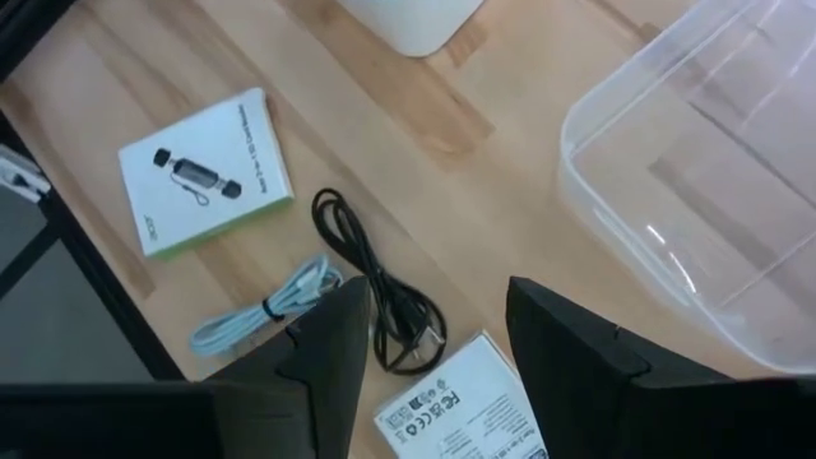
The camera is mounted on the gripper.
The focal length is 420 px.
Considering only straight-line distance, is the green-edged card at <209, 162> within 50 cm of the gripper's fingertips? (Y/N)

Y

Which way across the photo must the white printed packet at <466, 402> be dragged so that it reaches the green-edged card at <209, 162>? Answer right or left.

left

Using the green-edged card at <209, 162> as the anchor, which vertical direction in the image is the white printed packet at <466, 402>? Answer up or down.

down

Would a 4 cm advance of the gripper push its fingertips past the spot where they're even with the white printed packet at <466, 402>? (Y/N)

N

